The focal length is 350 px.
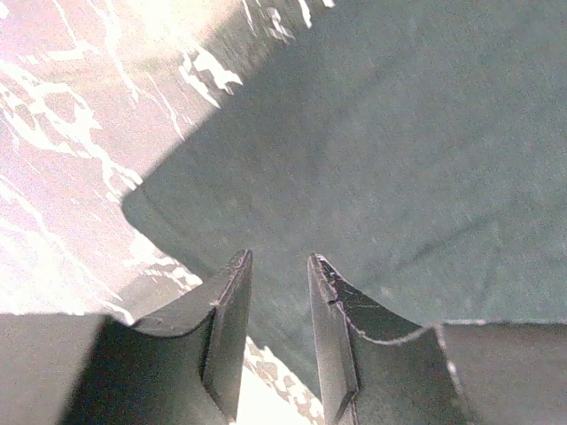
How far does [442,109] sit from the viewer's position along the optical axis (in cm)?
16.0

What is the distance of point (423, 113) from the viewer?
0.16m

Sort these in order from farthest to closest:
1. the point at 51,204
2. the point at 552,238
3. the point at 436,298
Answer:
the point at 51,204 > the point at 436,298 > the point at 552,238

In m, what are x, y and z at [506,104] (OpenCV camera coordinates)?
(0.100, -0.050, 0.153)

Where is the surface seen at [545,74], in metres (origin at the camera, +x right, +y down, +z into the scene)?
(0.111, -0.060, 0.146)

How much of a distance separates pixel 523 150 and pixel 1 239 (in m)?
0.35

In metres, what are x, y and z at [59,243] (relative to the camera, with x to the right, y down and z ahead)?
(-0.164, 0.021, 0.250)

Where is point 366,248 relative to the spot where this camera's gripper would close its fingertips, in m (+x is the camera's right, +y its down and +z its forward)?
(0.049, 0.000, 0.052)

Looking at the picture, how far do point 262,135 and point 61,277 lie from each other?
204 millimetres

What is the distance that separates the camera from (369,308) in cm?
8.8

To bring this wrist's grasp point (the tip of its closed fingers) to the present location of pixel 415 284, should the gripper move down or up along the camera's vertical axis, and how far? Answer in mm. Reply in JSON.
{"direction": "down", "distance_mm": 22}

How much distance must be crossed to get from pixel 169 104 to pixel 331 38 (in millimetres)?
90

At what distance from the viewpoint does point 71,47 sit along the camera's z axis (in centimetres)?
18.0

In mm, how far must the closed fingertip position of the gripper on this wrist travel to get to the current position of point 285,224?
57

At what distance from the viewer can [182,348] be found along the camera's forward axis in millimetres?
59

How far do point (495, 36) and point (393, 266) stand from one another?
124 mm

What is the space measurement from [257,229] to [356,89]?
0.10 metres

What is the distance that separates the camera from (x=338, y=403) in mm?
86

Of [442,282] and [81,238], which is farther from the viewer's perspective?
[81,238]

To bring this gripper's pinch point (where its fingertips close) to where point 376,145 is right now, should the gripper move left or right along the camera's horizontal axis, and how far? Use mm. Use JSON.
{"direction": "right", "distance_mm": 48}

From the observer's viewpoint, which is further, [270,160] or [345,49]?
[270,160]

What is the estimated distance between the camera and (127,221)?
0.23m

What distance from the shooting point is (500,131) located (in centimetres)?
15.9

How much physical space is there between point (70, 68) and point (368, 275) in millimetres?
206

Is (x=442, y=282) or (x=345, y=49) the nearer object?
(x=345, y=49)

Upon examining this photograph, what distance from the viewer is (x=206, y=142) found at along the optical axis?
190mm

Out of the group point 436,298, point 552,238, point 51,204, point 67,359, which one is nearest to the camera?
point 67,359
